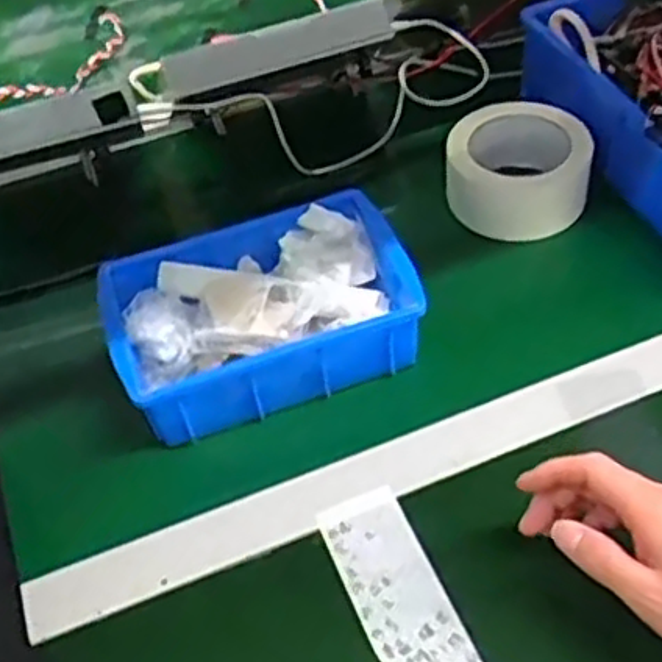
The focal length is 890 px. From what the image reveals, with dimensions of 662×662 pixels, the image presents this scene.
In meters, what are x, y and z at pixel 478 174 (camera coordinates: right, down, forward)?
(0.113, -0.119, 0.677)

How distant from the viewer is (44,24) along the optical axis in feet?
3.23

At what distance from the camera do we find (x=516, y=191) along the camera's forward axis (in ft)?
2.21

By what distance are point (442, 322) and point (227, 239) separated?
0.19 m

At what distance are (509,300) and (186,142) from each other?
31.6 centimetres

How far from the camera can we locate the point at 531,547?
1.616 ft

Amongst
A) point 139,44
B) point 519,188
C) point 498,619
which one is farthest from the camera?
point 139,44

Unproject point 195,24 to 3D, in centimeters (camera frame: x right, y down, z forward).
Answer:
(-14.2, -32.3, 95.6)

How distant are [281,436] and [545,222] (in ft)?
0.88

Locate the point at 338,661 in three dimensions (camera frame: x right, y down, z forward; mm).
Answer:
(4, 183, 487)

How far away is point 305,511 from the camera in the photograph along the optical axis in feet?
1.81

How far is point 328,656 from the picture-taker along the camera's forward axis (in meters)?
0.49

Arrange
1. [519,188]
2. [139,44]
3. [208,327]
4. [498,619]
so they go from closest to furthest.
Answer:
[498,619], [208,327], [519,188], [139,44]

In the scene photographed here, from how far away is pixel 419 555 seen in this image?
52.0 cm

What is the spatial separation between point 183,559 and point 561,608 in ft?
0.73

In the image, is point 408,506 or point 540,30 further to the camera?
point 540,30

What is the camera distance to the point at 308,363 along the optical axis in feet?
1.89

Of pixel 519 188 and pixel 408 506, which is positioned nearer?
pixel 408 506

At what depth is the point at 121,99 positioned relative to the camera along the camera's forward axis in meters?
0.69

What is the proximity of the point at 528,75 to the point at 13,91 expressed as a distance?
0.47 m

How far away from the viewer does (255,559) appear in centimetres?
53.6

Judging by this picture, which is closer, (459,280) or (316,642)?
(316,642)

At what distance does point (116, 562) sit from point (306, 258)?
23.3cm
